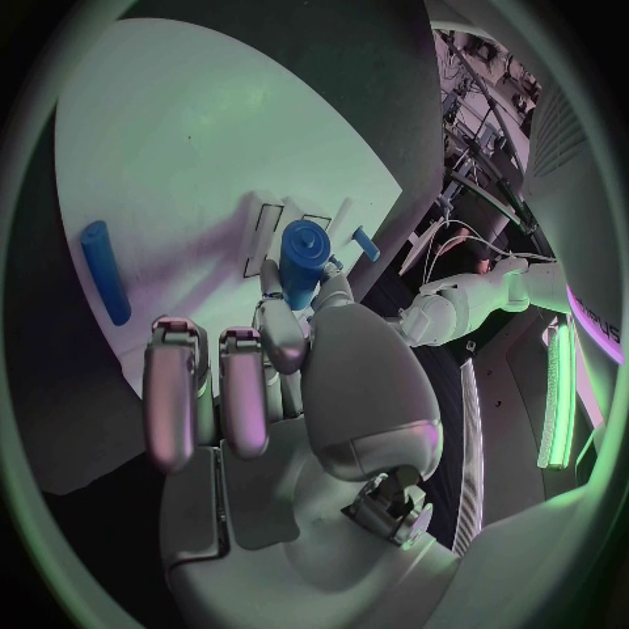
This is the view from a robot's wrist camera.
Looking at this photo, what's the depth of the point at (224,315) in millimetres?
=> 172 mm
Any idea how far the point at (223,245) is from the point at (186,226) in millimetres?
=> 33 mm
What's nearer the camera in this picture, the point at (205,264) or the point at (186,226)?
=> the point at (186,226)
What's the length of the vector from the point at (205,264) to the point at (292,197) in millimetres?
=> 80 mm
